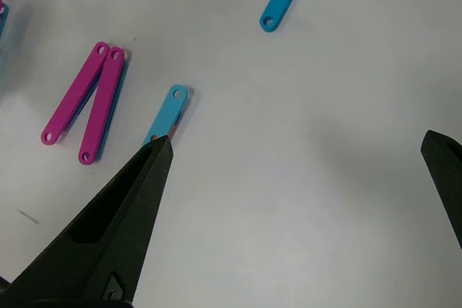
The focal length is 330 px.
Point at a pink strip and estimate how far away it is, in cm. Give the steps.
Location: (83, 81)
Edges: (46, 144), (107, 44)
Apparent size = √((107 - 46)² + (144 - 44)²) = 117 px
True size ≈ 12.9 cm
Depth = focal length · true size / apparent size = 330 · 12.9 / 117 = 36.4 cm
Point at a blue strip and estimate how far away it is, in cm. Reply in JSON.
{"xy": [277, 14], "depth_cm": 31.0}
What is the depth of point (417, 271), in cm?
26.1
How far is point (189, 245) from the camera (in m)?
0.311
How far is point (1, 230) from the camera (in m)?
0.370
